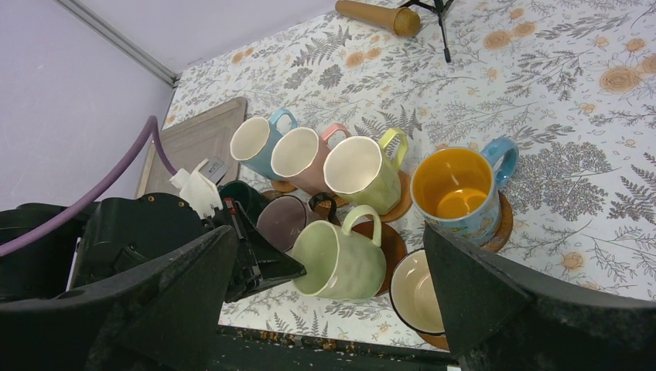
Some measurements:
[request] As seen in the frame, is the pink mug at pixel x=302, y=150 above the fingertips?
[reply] yes
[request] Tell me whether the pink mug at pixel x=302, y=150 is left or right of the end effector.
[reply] left
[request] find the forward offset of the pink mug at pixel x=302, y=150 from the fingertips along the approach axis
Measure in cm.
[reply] 28.3
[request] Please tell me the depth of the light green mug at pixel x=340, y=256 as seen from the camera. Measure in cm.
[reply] 35.6
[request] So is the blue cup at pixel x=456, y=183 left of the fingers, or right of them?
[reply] right
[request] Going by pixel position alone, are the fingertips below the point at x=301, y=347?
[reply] no
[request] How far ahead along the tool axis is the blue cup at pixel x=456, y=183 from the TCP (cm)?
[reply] 20.0
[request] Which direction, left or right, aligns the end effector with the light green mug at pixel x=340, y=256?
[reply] right
